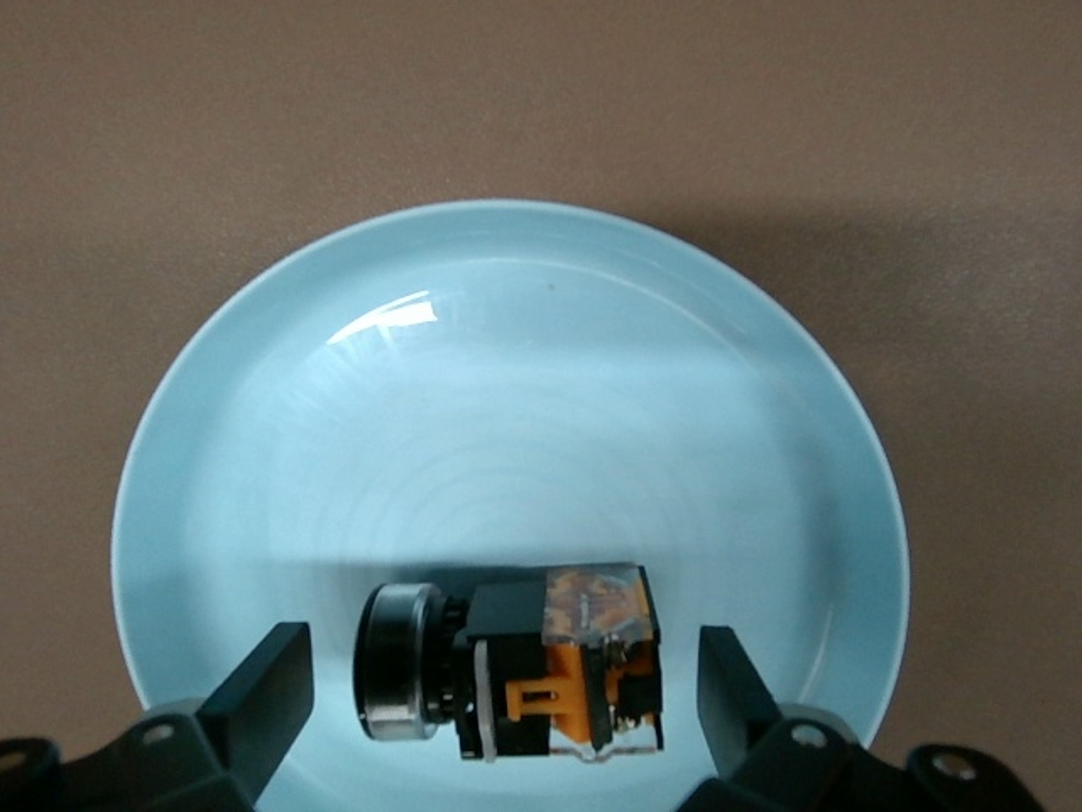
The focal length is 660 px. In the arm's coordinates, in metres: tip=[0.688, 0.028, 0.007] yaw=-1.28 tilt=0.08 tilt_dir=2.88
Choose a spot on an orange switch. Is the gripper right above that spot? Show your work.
Orange switch: pixel (511, 665)
Where the gripper would land: (505, 661)
Error right in the picture ≈ 0.004 m
Error up in the picture ≈ 0.013 m
Picture right, in the arm's axes = (cos(yaw), sin(yaw)) = (cos(-1.28), sin(-1.28)) = (0.287, -0.958)
Picture up, in the arm's axes = (-sin(yaw), cos(yaw)) = (0.958, 0.287)
Move = error right · picture right + error up · picture up = 0.004 · (0.287, -0.958) + 0.013 · (0.958, 0.287) = (0.014, 0.000) m
Target = tip + move = (0.688, 0.028) + (0.014, 0.000) = (0.702, 0.028) m
Distance to move = √(0.014² + 0.000²) = 0.014 m
Lined up (within 0.02 m)? 0.014 < 0.02, so yes
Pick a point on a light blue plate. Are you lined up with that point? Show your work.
Light blue plate: pixel (508, 389)
Where the gripper would land: (505, 661)
Error right in the picture ≈ 0.003 m
Error up in the picture ≈ 0.068 m
Picture right, in the arm's axes = (cos(yaw), sin(yaw)) = (cos(-1.28), sin(-1.28)) = (0.287, -0.958)
Picture up, in the arm's axes = (-sin(yaw), cos(yaw)) = (0.958, 0.287)
Move = error right · picture right + error up · picture up = 0.003 · (0.287, -0.958) + 0.068 · (0.958, 0.287) = (0.066, 0.017) m
Target = tip + move = (0.688, 0.028) + (0.066, 0.017) = (0.754, 0.045) m
Distance to move = √(0.066² + 0.017²) = 0.068 m
Lined up (within 0.02 m)? 0.068 ≥ 0.02, so no
